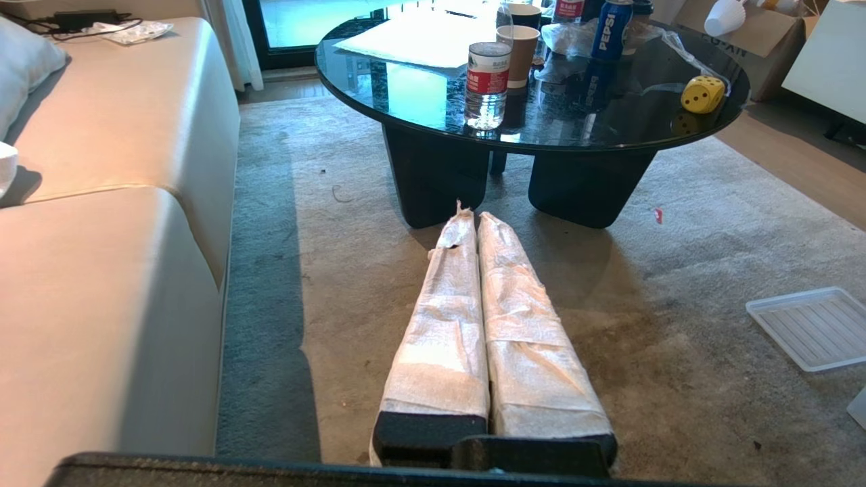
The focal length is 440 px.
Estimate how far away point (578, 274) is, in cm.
109.3
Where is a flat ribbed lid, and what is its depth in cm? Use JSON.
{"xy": [808, 327], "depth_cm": 97.8}
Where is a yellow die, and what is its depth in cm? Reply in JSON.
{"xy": [704, 93], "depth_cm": 75.2}
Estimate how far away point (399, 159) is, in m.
1.028
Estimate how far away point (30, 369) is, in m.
0.393
